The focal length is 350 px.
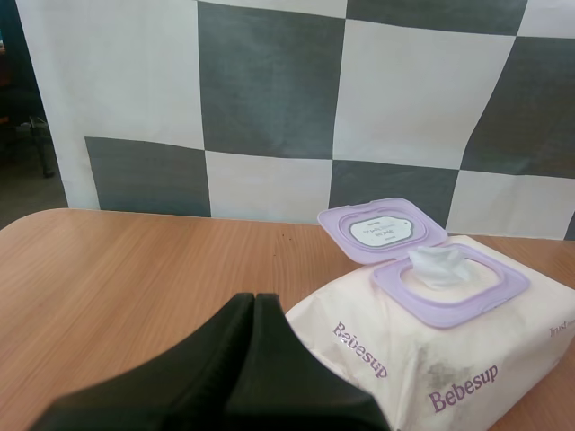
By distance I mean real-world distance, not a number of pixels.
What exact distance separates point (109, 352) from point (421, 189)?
37.1 cm

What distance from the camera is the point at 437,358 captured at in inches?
7.77

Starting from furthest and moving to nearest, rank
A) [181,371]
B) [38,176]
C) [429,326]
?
1. [38,176]
2. [429,326]
3. [181,371]

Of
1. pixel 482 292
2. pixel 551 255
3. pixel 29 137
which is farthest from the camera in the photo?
pixel 29 137

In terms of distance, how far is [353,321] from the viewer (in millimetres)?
237

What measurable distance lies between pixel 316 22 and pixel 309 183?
6.95 inches

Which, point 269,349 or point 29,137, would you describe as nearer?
point 269,349

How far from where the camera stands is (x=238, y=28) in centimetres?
35.3

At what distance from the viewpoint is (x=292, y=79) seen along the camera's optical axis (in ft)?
1.24

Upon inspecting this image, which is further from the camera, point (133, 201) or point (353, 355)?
point (133, 201)

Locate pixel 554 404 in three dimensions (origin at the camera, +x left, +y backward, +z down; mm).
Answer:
(-188, -250, 137)

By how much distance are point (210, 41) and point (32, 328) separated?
0.31 metres

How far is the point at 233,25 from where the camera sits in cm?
35.2

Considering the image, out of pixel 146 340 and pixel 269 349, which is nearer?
pixel 269 349

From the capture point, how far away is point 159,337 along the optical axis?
0.947ft

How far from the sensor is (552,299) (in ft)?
0.77

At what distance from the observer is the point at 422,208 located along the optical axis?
44.3 centimetres

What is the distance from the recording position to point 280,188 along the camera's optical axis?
0.44 metres

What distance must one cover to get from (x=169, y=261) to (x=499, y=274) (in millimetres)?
312

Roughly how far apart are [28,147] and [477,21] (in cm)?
289.0

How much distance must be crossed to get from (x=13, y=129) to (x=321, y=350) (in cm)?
298.8

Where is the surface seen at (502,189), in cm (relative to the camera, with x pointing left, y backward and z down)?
(-25.6, -42.5, -3.1)

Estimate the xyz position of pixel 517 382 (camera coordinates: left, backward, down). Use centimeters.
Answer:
(-14.3, -22.1, 10.8)
